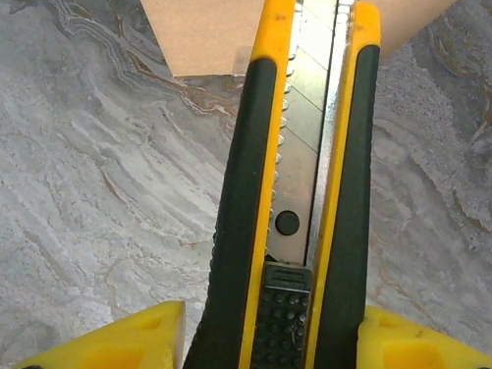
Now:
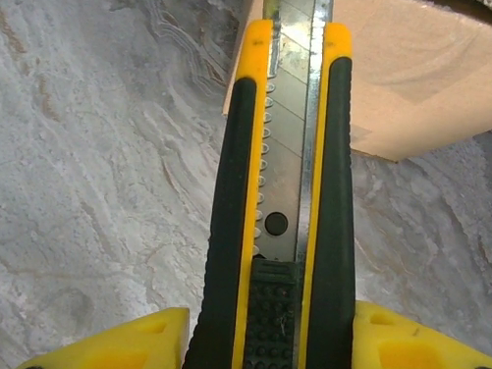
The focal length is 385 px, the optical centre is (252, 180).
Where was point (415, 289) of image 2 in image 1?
[392, 257]
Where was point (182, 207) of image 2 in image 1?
[132, 217]
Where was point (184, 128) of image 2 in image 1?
[118, 131]
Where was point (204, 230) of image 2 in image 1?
[160, 236]
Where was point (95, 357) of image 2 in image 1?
on the gripper
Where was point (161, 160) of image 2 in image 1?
[100, 171]
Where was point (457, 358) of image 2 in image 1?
on the gripper
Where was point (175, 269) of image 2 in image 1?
[136, 282]
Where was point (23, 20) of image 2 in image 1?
out of view
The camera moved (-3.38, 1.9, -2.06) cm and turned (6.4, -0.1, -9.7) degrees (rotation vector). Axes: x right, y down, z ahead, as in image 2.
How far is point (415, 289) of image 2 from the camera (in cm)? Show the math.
In image 1: (392, 257)
Lens distortion: small
Without the rotation = (392, 257) rotated by (-6.4, 0.1, 9.7) degrees = (378, 326)
Parallax in x = 378 − 415 = -37 px
Pixels from centre = 378 − 252 = 126 px
Depth = (focal length × move right − pixels from centre × move ahead) / parallax = (385 × (-3.38) − 126 × (-2.06)) / (-37) = (-1301.3 − (-259.56)) / (-37) = -1041.74 / (-37) = 28.2 cm
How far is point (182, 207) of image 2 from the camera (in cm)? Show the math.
In image 1: (132, 217)
Lens distortion: small
Without the rotation = (132, 217) rotated by (-6.4, 0.1, 9.7) degrees = (123, 240)
Parallax in x = 123 − 182 = -59 px
Pixels from centre = 123 − 252 = -129 px
Depth = (focal length × move right − pixels from centre × move ahead) / parallax = (385 × (-3.38) − (-129) × (-2.06)) / (-59) = (-1301.3 − 265.74) / (-59) = -1567.04 / (-59) = 26.6 cm
